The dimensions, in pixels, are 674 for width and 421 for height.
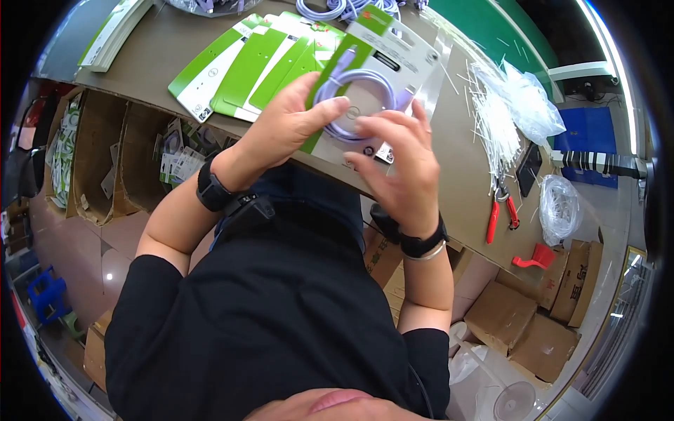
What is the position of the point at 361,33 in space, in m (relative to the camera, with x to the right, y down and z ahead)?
(0.029, -0.173, 0.151)

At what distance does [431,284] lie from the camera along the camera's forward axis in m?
0.274

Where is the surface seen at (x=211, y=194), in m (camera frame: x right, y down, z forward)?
(-0.124, -0.020, 0.198)

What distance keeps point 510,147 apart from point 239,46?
52.9 centimetres

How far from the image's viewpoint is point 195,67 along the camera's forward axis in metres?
0.209

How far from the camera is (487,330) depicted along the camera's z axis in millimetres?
1138

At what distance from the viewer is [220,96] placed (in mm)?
228

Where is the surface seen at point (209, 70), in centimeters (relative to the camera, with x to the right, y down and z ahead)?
(-17.3, -20.4, 21.7)

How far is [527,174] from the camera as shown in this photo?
0.357m

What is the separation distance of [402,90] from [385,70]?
2.7 centimetres

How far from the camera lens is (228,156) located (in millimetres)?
189

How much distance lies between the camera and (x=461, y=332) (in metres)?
1.401

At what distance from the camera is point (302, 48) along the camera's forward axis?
235mm

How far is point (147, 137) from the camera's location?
512mm

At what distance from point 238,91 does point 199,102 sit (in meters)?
0.058

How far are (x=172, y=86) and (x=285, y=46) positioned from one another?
0.574 feet
